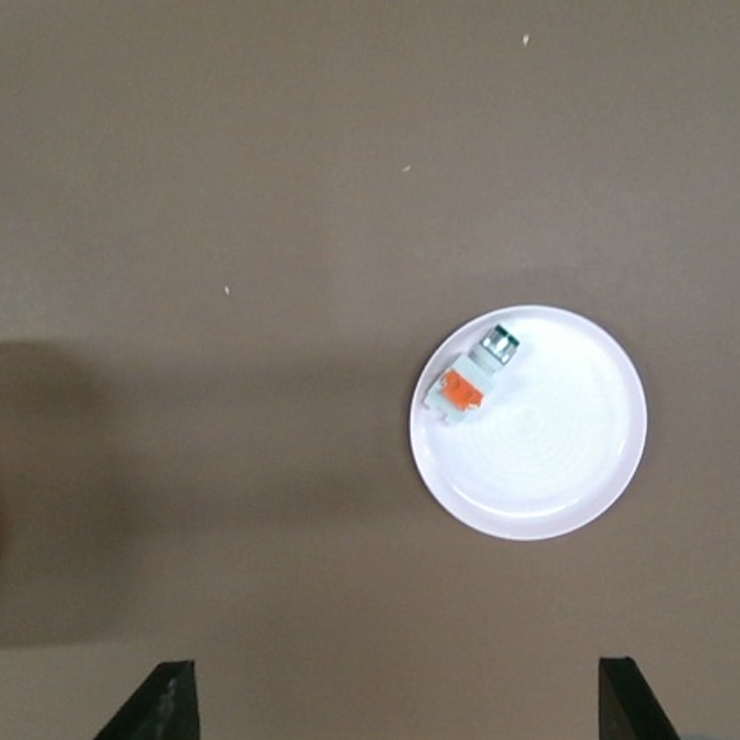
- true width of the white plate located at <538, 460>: 7 inches
